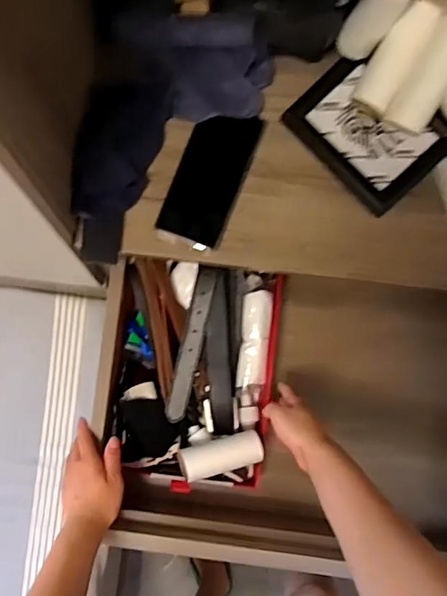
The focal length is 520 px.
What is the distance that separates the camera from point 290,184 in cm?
61.7

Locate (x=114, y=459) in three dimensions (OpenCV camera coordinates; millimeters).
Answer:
(-127, 188, 572)

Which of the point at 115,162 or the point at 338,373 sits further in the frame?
the point at 338,373

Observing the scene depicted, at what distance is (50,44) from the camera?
1.569 feet

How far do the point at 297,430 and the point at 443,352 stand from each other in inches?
11.52

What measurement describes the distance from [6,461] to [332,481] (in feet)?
2.435

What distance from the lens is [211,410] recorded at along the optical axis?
654 mm

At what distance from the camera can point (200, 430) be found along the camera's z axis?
25.99 inches

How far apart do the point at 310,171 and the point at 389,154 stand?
0.084 metres

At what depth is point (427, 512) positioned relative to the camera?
716 millimetres

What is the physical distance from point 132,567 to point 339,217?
3.646 ft

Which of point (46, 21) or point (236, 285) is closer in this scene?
point (46, 21)

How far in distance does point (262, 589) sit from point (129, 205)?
1009mm

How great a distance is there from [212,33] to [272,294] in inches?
11.88

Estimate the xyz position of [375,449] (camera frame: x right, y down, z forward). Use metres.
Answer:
(0.223, 0.225, 0.756)

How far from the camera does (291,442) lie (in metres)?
0.557

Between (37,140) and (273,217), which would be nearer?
(37,140)

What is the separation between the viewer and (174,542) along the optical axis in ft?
2.740

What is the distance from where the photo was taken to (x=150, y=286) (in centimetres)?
65.9

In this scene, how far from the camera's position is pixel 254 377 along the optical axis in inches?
26.52

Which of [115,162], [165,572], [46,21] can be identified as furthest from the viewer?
[165,572]

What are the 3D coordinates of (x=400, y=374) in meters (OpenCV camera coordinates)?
(0.253, 0.113, 0.757)

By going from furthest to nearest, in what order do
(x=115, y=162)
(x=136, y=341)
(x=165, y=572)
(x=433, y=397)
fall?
(x=165, y=572) > (x=433, y=397) > (x=136, y=341) > (x=115, y=162)
